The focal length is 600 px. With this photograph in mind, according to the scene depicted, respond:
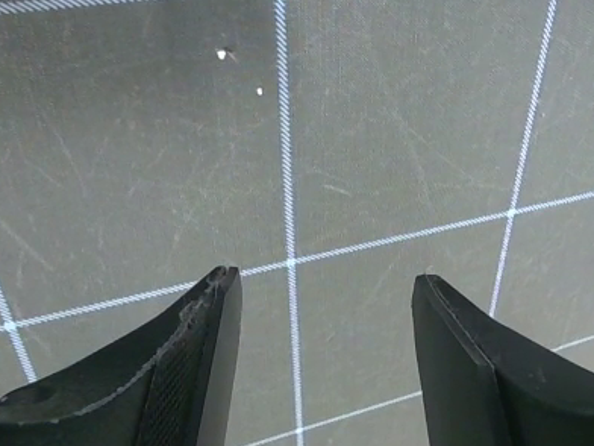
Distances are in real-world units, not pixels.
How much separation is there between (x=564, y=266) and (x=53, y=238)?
9.38 inches

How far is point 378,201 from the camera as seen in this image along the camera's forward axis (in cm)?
23.7

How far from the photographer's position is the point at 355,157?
0.730ft

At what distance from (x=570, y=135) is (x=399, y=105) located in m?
0.088

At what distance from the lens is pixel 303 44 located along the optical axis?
0.631 feet

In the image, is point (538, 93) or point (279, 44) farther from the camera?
point (538, 93)

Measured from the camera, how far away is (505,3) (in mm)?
205

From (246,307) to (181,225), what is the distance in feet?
0.164

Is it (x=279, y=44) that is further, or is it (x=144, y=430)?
(x=279, y=44)

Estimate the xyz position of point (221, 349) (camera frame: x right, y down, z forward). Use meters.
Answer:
(-0.016, 0.027, 0.128)

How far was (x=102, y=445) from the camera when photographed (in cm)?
6.3

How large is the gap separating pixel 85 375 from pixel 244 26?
0.422 feet

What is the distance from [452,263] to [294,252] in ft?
0.259

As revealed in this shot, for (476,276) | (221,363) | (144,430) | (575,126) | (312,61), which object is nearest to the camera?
(144,430)

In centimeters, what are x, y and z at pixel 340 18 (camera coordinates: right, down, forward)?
(1.4, -6.6, 19.1)

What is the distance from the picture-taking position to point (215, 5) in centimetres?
17.8

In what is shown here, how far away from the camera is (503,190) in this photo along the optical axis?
0.255 metres

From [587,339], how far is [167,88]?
0.933 feet

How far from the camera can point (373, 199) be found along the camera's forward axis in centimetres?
23.6

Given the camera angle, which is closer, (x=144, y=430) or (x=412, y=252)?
(x=144, y=430)

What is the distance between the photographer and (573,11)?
0.215 m

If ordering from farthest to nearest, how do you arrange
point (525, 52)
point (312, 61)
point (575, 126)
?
point (575, 126) > point (525, 52) > point (312, 61)

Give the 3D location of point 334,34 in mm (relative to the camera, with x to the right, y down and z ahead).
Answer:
(12, -62, 193)
